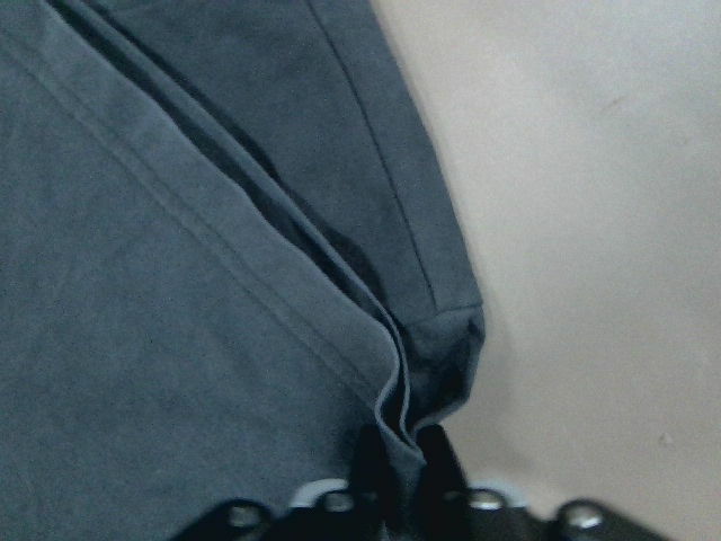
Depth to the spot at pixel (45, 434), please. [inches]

Around 7.4 in.

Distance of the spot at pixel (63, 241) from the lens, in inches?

Around 7.3 in.

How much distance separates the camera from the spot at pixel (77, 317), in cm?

Around 18.5 cm.

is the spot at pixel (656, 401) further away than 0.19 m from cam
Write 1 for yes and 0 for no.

0

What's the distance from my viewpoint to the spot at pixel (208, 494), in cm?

Around 17.7 cm.

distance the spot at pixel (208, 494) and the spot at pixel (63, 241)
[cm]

Around 10.3 cm.

